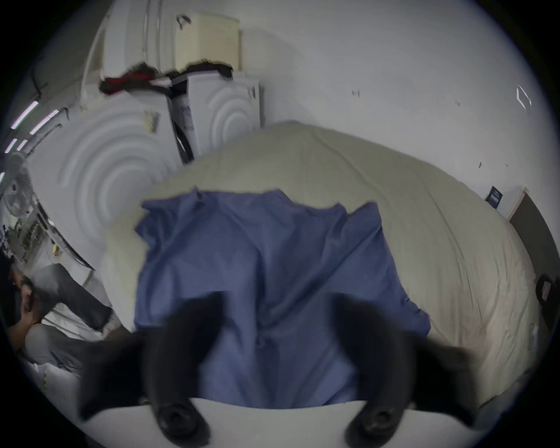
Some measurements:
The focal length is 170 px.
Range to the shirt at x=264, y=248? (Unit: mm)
256 millimetres
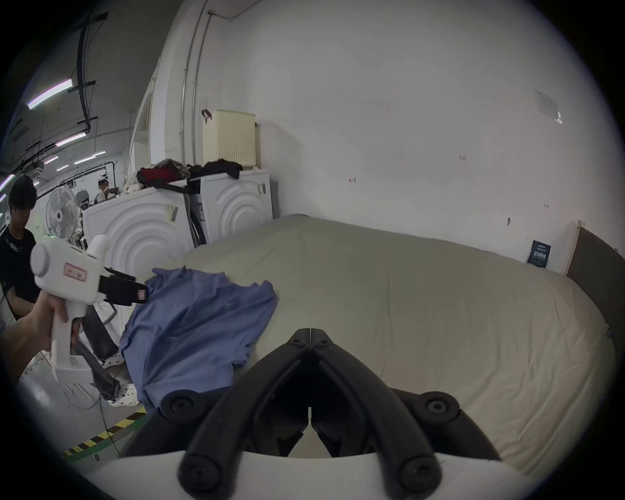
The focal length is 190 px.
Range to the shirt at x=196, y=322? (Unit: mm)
367 millimetres
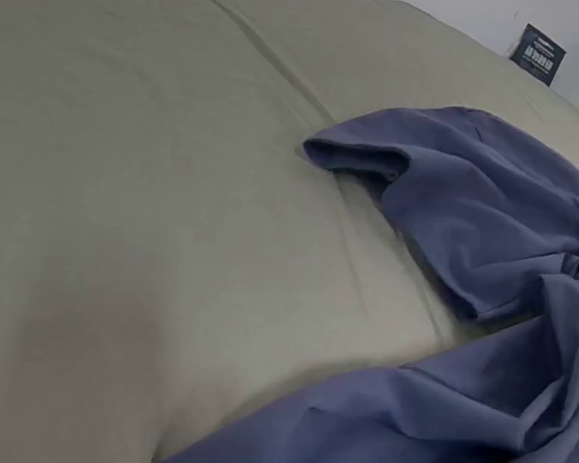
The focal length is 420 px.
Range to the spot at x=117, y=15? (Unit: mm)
296 millimetres
